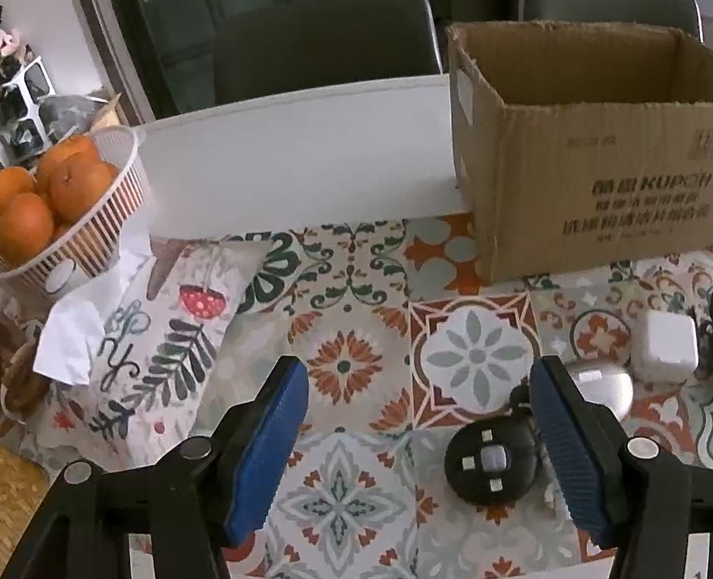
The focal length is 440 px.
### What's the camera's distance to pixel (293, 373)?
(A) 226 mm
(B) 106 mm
B

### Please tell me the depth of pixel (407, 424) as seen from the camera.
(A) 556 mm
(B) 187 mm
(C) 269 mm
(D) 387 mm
C

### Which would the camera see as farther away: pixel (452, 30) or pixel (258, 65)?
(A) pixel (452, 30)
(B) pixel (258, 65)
B

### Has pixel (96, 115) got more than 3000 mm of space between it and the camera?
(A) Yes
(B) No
B

